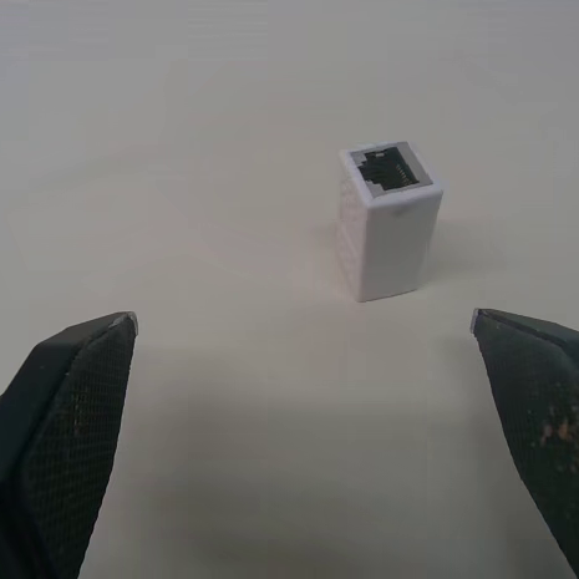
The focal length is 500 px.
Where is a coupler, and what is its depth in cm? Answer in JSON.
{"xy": [389, 222], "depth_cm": 11.0}
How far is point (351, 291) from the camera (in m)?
0.133
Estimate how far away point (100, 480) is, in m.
0.078
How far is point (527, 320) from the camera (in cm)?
8.9
